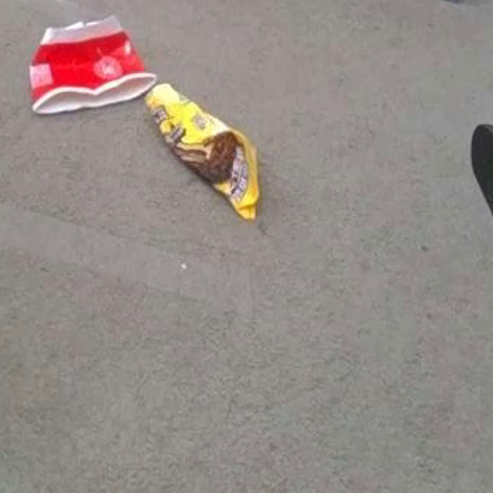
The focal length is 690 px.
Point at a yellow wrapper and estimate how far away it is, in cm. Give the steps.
Pixel: (216, 151)
Opposite edges: (151, 91), (259, 191)
Size in the image = √((259 - 151)² + (191 - 91)²) = 147 px
Actual size ≈ 18.8 cm
Distance from the camera = focal length · actual size / size in the image = 690 · 18.8 / 147 = 88.2 cm
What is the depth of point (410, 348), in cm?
66.3
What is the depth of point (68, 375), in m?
0.61
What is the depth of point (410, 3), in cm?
120.9
